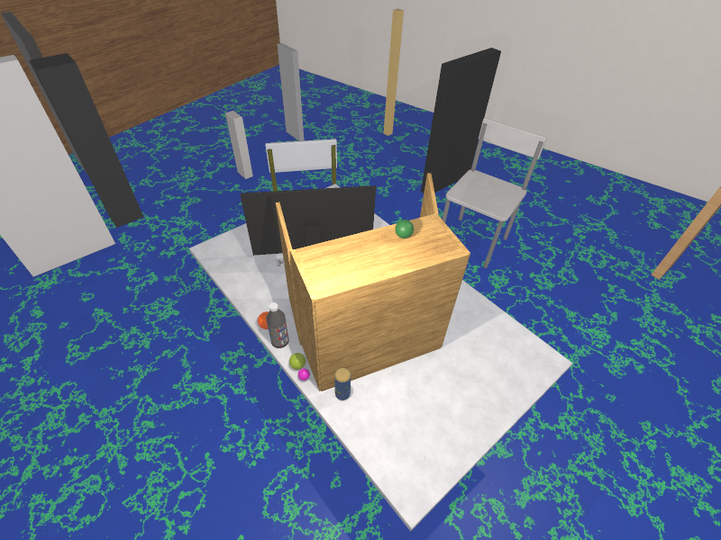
<question>Need the camera-distance difference: the monitor @ column 307, row 216 minus the can @ column 342, row 383. I need it in m. Just the number.</question>
<answer>0.28</answer>
<question>Please report the distance between the lens and the bottle @ column 277, row 327. I need it in m. Just the number.</question>
<answer>1.48</answer>
<question>Okay, the point at column 50, row 438 versus the ball @ column 404, row 229: which one's closer to the camera?</question>
<answer>ball @ column 404, row 229</answer>
